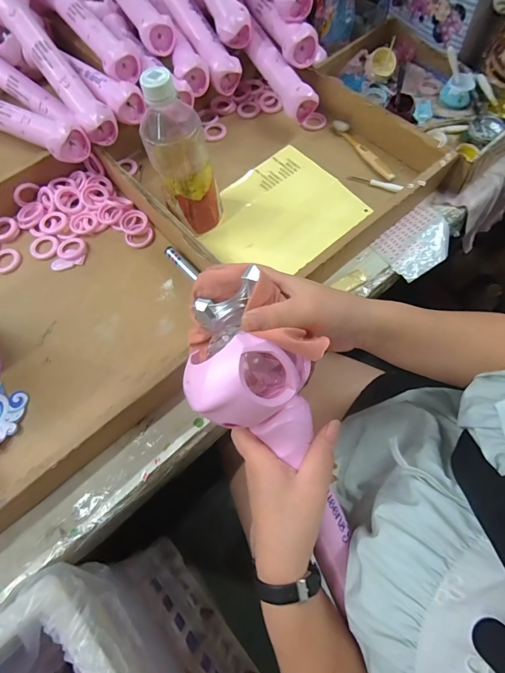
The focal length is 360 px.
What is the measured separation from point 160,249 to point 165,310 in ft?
0.29

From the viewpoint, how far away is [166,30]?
0.50 meters

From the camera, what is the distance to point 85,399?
1.310ft

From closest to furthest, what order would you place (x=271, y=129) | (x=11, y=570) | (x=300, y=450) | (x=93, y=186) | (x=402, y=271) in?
(x=300, y=450) → (x=11, y=570) → (x=402, y=271) → (x=93, y=186) → (x=271, y=129)

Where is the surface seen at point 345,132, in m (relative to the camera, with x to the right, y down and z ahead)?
(0.144, -0.315, 0.554)

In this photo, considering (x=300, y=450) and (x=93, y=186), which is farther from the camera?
(x=93, y=186)

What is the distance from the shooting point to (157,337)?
0.44 meters

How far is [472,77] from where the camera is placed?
0.55 metres

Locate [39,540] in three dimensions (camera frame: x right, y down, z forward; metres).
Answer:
(-0.210, 0.201, 0.349)

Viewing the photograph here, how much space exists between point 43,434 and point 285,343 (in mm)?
294

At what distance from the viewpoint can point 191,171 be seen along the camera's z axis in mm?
397

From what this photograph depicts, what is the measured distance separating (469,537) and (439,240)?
0.37 meters

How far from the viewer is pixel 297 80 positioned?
1.643ft

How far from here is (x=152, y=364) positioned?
16.55 inches

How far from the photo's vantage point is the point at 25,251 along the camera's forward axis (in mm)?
481

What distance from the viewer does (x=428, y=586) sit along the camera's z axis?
0.22m

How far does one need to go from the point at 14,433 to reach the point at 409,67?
79.1 centimetres

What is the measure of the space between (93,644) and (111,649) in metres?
0.02

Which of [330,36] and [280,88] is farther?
[330,36]

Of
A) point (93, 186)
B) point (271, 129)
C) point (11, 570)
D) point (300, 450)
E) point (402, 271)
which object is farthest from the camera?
point (271, 129)

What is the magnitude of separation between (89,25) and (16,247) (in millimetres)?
333

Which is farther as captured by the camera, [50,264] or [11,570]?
[50,264]

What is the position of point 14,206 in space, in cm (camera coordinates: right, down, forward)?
(-33.5, -18.3, 50.4)
